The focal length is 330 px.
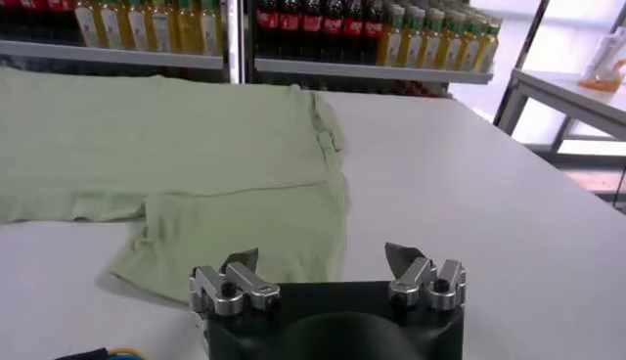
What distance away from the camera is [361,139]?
476 millimetres

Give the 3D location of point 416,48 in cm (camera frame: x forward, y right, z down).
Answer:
(114.1, 35.1, -47.9)

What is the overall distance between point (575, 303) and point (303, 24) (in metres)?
1.051

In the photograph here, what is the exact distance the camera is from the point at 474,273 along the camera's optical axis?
27.9cm

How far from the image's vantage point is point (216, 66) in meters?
1.071

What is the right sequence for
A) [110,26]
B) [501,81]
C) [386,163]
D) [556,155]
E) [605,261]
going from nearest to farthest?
[605,261]
[386,163]
[110,26]
[501,81]
[556,155]

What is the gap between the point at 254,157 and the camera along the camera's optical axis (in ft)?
1.310

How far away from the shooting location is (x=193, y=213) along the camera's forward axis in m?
0.299

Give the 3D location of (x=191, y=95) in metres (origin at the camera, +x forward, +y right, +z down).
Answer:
(0.542, -0.211, -0.149)

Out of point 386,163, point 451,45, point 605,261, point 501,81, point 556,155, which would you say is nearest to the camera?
point 605,261

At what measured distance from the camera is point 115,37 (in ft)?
3.326

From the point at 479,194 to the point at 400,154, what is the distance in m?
0.115

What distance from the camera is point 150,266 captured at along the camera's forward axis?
24.8cm

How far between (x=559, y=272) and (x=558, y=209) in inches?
4.54

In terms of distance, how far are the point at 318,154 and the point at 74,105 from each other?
1.198 ft

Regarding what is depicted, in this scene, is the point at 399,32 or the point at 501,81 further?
the point at 501,81

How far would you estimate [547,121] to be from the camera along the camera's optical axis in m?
2.175

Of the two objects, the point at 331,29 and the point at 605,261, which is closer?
the point at 605,261

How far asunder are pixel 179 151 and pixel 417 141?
13.15 inches

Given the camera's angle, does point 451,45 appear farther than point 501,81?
No

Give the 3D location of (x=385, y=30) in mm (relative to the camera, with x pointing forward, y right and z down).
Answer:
(1107, 237, -525)

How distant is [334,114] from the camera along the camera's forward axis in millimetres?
535

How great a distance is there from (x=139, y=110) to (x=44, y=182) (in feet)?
0.634
